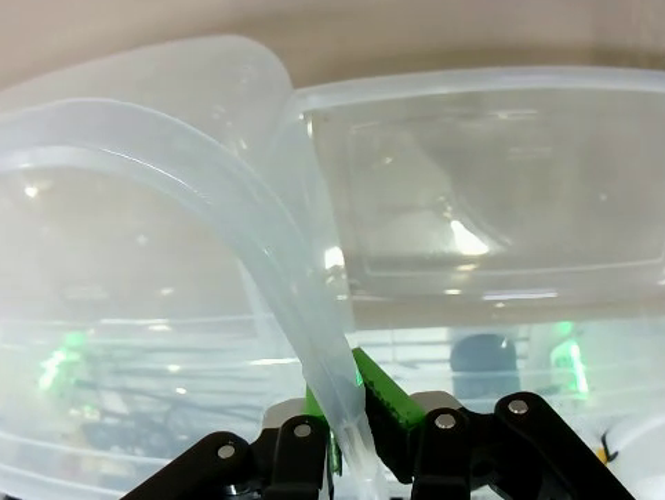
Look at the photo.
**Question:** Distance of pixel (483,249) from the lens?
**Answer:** The camera is 34.3 cm from pixel (483,249).

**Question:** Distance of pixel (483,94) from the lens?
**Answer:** The camera is 28.6 cm from pixel (483,94).

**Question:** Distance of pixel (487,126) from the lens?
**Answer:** The camera is 29.7 cm from pixel (487,126).

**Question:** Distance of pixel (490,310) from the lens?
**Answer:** The camera is 36.9 cm from pixel (490,310).

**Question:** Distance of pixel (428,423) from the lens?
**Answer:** The camera is 10.7 cm from pixel (428,423).

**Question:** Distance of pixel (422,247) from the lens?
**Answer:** The camera is 34.8 cm from pixel (422,247).

